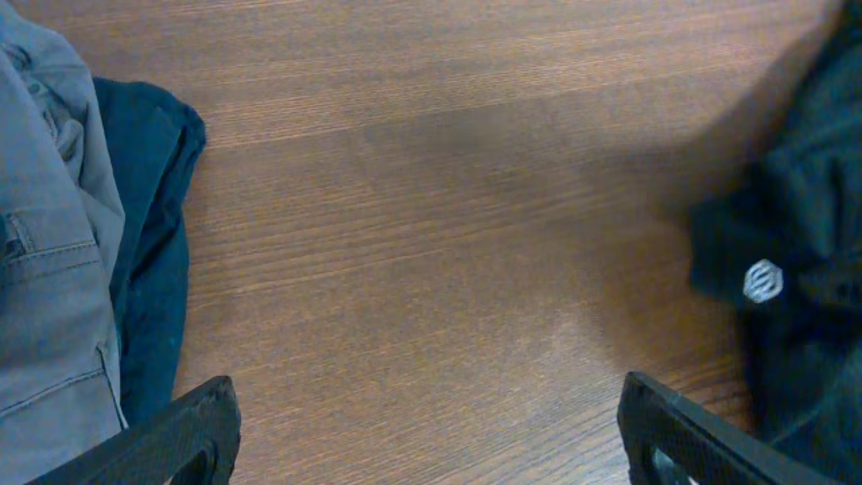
Should you shift left or right to be lined up with the black garment at (154, 127)?
left
For the hand to aim right at the black garment at (154, 127), up or down according to its camera?
up
Does the TCP fall short of the black garment at (154, 127) after 5 inches along its heading? Write 1 for yes and 0 for no.
1
